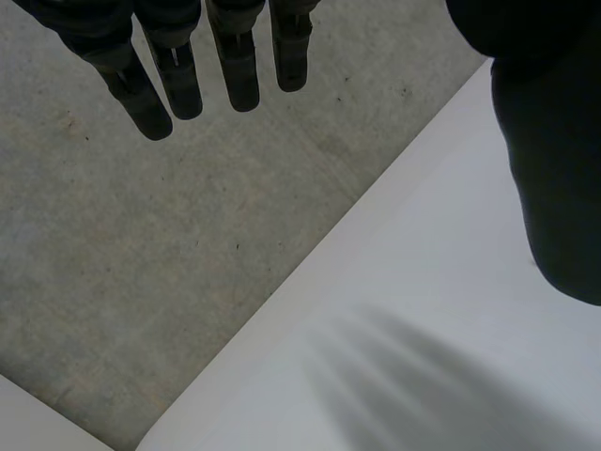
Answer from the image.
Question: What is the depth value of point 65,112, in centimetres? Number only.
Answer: 53.2

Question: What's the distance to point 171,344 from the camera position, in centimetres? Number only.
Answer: 58.9

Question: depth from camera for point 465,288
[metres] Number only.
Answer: 0.292

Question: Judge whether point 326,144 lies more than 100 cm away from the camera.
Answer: no

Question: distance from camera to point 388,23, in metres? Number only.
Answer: 0.669

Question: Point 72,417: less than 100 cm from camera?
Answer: yes

